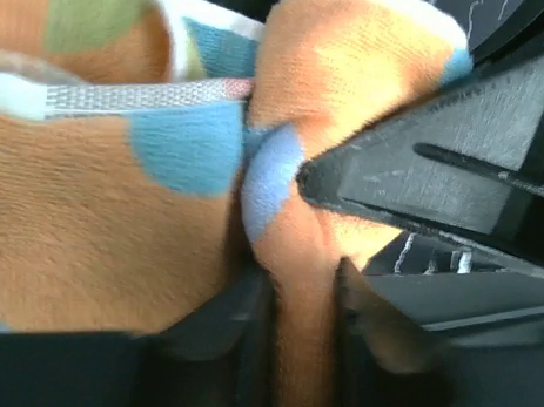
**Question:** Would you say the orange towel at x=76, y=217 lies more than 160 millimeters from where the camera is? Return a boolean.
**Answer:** False

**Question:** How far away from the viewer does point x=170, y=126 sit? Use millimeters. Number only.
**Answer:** 111

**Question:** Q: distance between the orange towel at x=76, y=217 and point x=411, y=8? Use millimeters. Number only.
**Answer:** 100

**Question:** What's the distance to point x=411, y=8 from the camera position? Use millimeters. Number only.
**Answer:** 121

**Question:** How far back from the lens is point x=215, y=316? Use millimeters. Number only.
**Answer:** 93

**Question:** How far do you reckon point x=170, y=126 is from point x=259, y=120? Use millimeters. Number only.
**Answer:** 23

